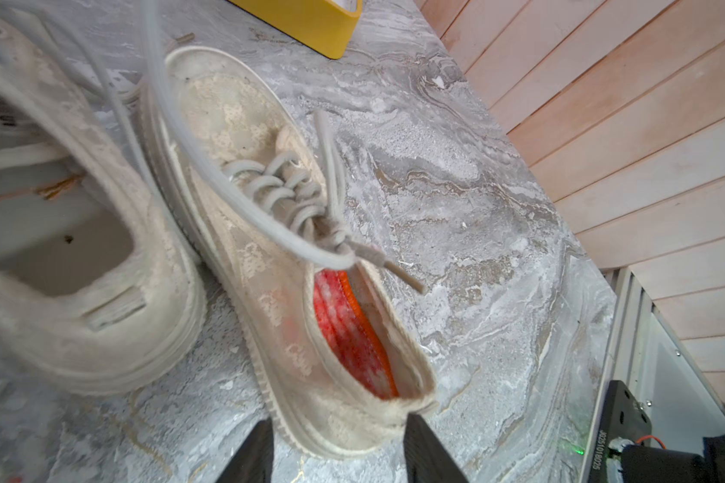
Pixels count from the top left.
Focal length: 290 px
Query: With the red-orange insole at (346, 332) as the fixed target, is the beige laced shoe at (243, 251) moved down or up in the image?
Result: down
Query: Which way must the beige laced shoe at (243, 251) move, left or right in the image, to line up with the gripper?
Result: right
Query: If we drive the gripper forward 0.031 meters, do the fingertips go past the point where they'd be even with the red-orange insole at (346, 332)?
Result: no
Query: Does a forward translation of 0.09 meters leave the gripper's fingertips short of the point level with the beige laced shoe at (243, 251)?
Result: no
